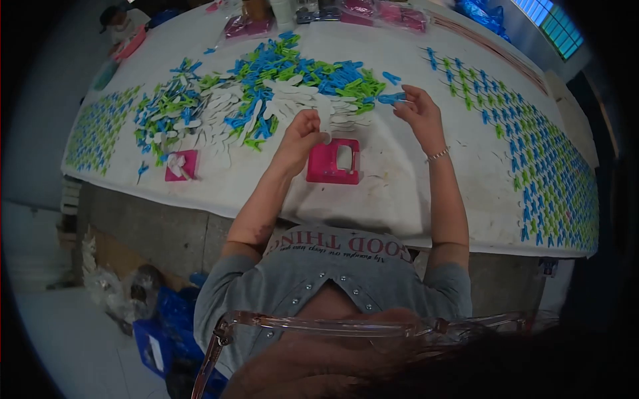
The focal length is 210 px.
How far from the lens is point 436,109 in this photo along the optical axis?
28.3 centimetres

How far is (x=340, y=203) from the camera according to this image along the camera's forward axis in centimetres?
44.6

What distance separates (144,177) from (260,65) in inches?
21.18

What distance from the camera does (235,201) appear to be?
514 mm

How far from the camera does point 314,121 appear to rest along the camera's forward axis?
0.349 metres

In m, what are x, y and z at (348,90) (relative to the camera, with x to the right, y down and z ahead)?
(0.084, -0.292, 0.457)

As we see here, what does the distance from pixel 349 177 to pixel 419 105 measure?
21.2 cm

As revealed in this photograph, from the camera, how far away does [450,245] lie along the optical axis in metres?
0.318

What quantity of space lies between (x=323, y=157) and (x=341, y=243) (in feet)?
0.670

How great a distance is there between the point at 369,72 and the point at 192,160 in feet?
1.832

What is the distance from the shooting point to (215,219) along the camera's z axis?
1.264 metres

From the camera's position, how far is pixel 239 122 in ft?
1.574

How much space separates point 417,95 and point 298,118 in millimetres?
220

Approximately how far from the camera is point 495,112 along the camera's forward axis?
1.399 ft

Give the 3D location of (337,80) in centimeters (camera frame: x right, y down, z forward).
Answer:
(5.6, -31.7, 45.0)

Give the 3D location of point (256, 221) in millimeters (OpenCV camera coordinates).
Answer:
(-111, 31, 373)

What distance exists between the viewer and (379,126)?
0.464 metres

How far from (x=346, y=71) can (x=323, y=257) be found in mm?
471
